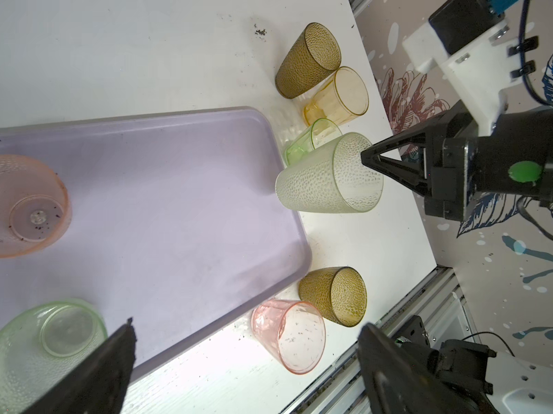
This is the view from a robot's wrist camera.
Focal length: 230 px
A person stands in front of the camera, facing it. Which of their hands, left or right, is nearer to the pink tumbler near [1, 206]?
right
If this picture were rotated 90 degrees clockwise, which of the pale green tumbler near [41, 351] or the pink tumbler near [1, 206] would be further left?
the pale green tumbler
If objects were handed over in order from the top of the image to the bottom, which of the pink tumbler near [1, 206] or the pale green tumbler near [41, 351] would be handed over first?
the pink tumbler
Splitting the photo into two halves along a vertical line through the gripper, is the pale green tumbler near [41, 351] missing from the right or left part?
right
